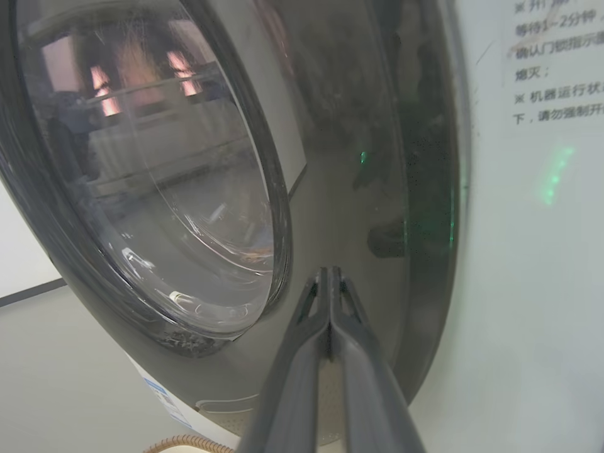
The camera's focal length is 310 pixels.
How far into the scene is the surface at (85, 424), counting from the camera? 63.5 cm or so.
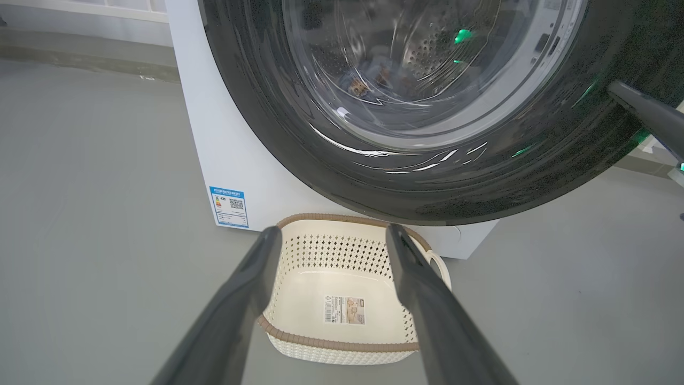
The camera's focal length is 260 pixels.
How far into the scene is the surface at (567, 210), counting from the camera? 87.3 cm or so.
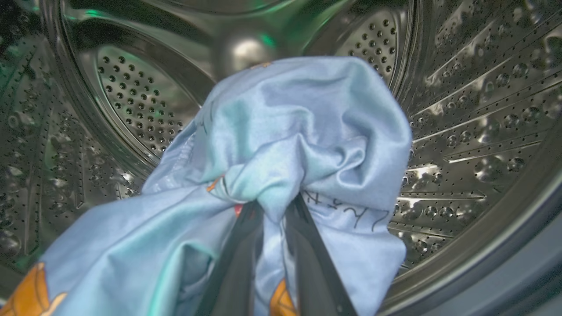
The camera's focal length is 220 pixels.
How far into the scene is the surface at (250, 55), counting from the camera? 27.7 cm or so.
